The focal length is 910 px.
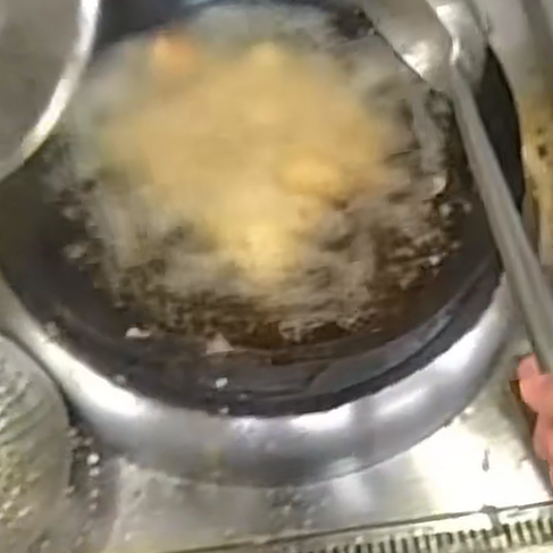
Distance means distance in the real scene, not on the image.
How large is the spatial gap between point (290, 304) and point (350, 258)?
0.220 ft

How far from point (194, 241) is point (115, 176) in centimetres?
9.1

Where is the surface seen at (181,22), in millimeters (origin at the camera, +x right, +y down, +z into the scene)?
(-84, -225, 864)

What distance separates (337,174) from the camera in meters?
0.788

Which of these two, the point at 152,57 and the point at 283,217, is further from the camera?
the point at 152,57

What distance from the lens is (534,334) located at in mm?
517

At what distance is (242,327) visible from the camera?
0.704m

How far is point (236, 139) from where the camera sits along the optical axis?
2.630ft

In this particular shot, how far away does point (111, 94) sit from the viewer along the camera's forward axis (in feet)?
2.714

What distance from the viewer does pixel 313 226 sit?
75.6 cm

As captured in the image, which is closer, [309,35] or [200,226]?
[200,226]

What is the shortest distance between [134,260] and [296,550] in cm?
29.3

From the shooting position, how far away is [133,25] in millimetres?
858

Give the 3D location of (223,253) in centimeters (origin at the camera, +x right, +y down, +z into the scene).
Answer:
(-4.2, -1.7, 74.7)

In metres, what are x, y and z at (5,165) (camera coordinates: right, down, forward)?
(-0.189, -0.076, 0.671)

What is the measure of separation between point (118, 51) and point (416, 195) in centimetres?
29.5

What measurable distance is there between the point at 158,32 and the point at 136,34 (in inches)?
0.79

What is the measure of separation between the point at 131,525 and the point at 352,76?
0.445m

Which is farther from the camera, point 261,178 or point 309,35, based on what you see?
point 309,35

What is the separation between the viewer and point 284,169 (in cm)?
78.7

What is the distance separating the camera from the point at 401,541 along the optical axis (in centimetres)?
79.6
